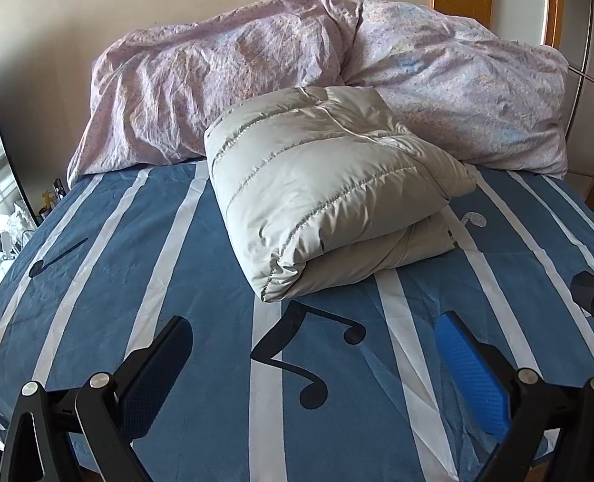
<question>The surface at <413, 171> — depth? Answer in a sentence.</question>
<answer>Along the camera's viewing axis, the surface at <413, 171> is 0.267 m out.</answer>
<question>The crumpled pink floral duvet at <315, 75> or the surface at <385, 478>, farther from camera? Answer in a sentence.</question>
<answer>Between the crumpled pink floral duvet at <315, 75> and the surface at <385, 478>, the object deeper in the scene is the crumpled pink floral duvet at <315, 75>.</answer>
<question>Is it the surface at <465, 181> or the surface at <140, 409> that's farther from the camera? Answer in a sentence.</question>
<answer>For the surface at <465, 181> versus the surface at <140, 409>, the deeper object is the surface at <465, 181>.</answer>
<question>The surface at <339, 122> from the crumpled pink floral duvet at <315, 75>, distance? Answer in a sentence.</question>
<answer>The Euclidean distance from the surface at <339, 122> to the crumpled pink floral duvet at <315, 75> measures 0.176 m.</answer>
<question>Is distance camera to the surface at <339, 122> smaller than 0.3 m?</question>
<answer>No.</answer>
